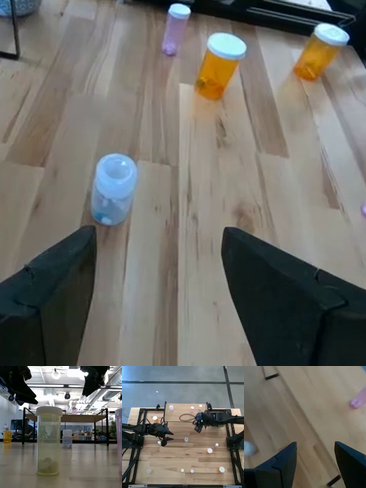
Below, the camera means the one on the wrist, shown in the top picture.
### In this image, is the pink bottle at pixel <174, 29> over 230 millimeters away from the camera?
yep

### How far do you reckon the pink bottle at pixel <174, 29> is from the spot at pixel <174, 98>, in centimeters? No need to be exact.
That's roughly 10 centimeters.

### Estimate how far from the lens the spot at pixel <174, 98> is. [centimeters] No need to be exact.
42 centimeters.

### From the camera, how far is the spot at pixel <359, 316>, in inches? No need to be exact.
About 2 inches from the camera.

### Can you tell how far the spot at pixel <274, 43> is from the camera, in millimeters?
It's about 574 millimeters away.

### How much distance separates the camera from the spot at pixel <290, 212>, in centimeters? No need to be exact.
Roughly 36 centimeters.

